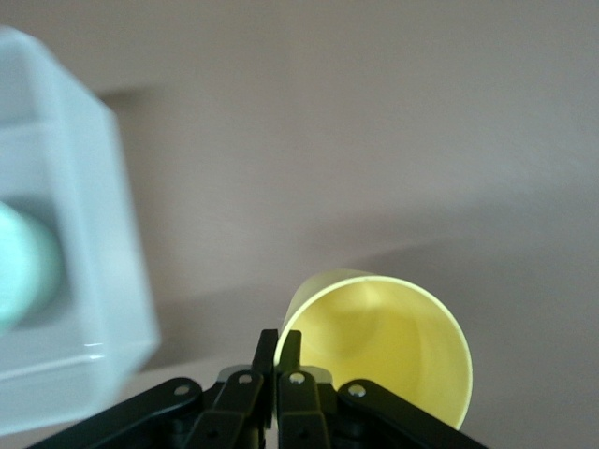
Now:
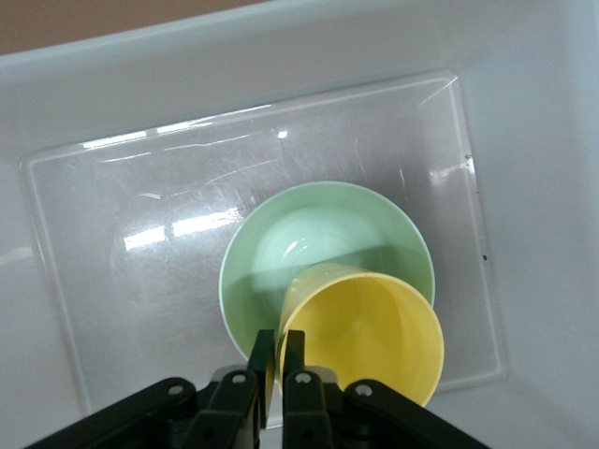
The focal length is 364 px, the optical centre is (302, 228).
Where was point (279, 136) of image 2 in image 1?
out of view
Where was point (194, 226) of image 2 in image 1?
out of view
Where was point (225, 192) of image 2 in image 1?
out of view
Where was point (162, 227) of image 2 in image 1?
out of view
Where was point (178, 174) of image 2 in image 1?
out of view
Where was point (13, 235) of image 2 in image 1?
out of view
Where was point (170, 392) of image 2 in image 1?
on the gripper
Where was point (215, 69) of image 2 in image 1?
out of view
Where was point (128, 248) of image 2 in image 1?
out of view
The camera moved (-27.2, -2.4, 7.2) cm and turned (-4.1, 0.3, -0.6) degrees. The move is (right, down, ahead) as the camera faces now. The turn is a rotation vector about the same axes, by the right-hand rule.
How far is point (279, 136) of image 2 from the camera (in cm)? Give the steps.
In image 1: out of view, so can't triangulate
Depth by eye: about 24.7 cm
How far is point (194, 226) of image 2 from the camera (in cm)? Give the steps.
In image 1: out of view, so can't triangulate
Depth by eye: about 25.0 cm
